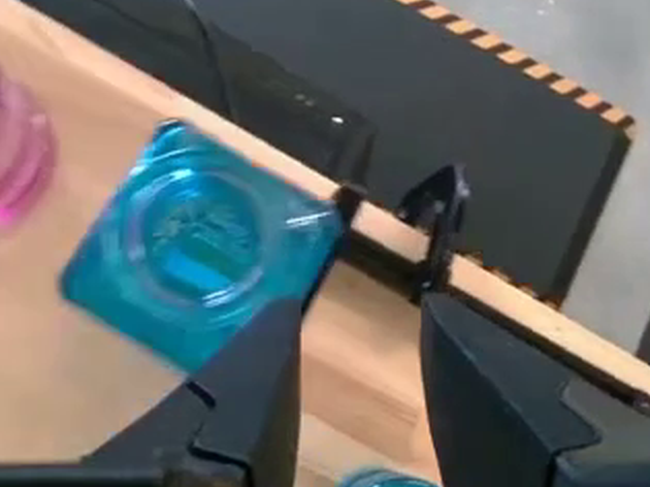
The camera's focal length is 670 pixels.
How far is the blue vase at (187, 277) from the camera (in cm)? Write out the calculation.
Actual size ≈ 6.1 cm
Edge pixels: (145, 345), (258, 167)
Size in pixels = √((258 - 145)² + (345 - 167)²) = 211 px
Depth = focal length · actual size / size in pixels = 670 · 6.1 / 211 = 19.4 cm
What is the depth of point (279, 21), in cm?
136.0
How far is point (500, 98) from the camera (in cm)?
140.0
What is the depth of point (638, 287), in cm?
138.9
